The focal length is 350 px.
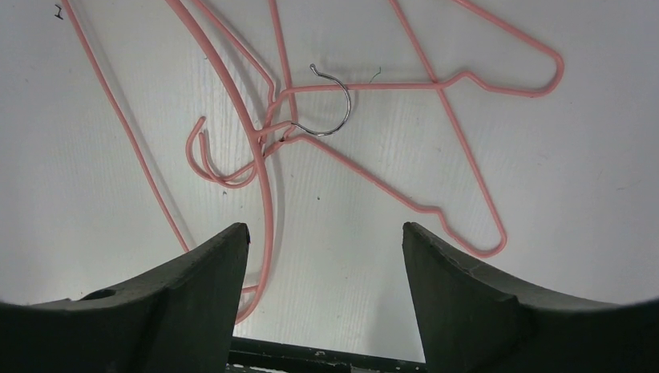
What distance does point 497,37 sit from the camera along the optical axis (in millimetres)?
264

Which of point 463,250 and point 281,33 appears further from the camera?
point 463,250

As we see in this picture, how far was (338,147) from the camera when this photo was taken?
0.30 m

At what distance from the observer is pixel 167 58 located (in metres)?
0.28

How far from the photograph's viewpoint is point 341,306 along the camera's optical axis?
1.227 ft

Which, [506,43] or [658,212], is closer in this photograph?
[506,43]

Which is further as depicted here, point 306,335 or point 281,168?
point 306,335

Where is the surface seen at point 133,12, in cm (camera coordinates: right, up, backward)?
(-15.5, 13.8, -27.3)

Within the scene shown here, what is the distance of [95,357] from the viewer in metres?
0.06

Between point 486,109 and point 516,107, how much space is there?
2.4 cm

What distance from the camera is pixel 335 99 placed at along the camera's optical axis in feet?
0.95

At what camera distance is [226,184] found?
32.1 centimetres

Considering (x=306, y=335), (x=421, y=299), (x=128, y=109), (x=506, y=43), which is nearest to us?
(x=421, y=299)

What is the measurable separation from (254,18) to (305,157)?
0.12 meters

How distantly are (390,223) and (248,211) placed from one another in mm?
136

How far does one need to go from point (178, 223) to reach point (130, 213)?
0.05 m

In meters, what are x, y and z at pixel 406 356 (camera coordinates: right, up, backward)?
(0.088, -0.196, -0.396)

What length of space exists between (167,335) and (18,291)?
46.4 cm

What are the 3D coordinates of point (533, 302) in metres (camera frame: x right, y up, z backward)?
(0.039, -0.022, -0.065)

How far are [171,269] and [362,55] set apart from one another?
23.3cm

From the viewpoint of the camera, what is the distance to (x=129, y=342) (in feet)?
0.20

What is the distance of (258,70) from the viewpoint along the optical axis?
0.28 meters

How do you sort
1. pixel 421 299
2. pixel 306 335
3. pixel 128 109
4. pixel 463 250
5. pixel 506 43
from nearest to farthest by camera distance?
pixel 421 299
pixel 506 43
pixel 128 109
pixel 463 250
pixel 306 335
